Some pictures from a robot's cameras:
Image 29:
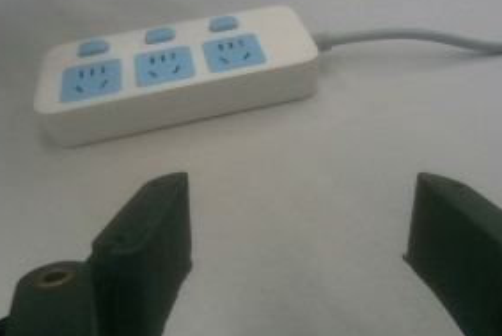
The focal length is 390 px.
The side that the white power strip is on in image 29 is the left.
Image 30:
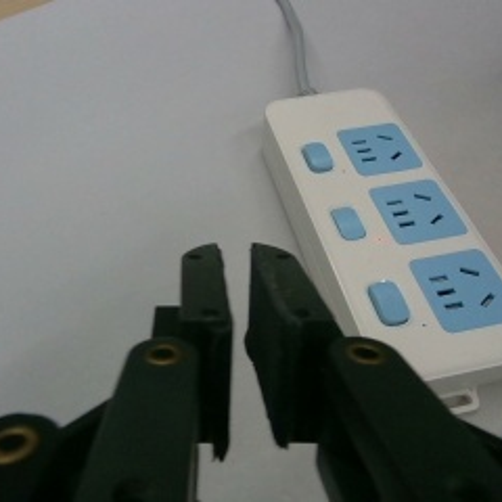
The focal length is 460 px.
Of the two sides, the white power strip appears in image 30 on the right.
